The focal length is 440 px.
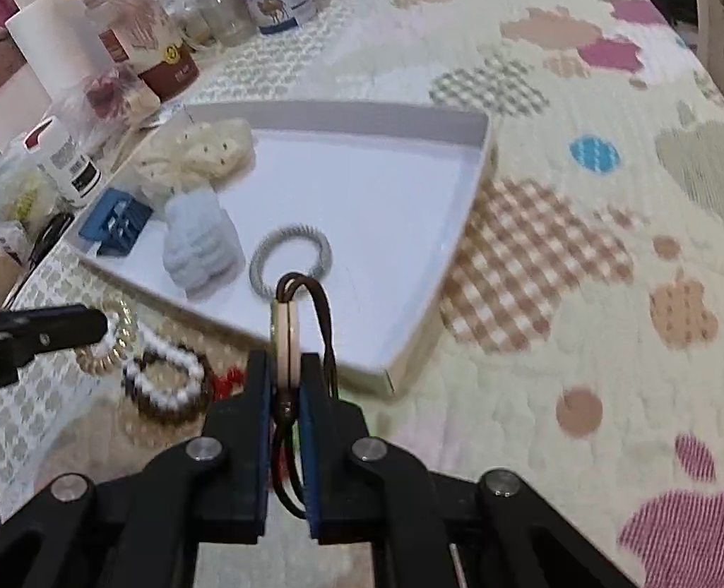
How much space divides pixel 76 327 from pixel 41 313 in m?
0.019

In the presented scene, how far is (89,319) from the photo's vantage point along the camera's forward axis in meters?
0.174

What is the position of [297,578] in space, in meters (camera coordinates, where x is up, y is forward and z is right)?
(-0.140, 0.177, -0.024)

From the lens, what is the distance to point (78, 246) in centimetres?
35.1

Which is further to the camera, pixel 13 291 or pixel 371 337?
pixel 13 291

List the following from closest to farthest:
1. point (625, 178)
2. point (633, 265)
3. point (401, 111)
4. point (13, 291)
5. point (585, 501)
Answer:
point (585, 501)
point (633, 265)
point (625, 178)
point (401, 111)
point (13, 291)

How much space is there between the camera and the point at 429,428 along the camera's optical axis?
0.211 m

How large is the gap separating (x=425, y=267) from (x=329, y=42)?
0.395m

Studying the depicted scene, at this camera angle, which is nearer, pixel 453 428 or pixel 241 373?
pixel 453 428

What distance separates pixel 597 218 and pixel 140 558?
0.292m

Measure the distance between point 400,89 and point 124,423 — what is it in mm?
376

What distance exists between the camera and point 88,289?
331 millimetres

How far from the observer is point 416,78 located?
39.4 cm

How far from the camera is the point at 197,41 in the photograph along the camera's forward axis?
2.008ft

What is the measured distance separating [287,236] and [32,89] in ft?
1.659

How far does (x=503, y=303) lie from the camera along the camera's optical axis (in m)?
0.239

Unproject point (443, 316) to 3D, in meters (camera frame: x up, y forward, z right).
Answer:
(-0.013, 0.244, 0.047)

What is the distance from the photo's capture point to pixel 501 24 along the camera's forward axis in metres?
0.426

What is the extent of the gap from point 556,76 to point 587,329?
0.264 m

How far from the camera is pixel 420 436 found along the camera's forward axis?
0.210 metres

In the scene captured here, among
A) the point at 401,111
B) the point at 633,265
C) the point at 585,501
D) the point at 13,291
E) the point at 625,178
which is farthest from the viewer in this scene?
the point at 13,291

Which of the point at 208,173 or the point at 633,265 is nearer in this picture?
the point at 633,265

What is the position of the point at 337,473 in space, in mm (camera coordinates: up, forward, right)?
(-35, 79, -3)
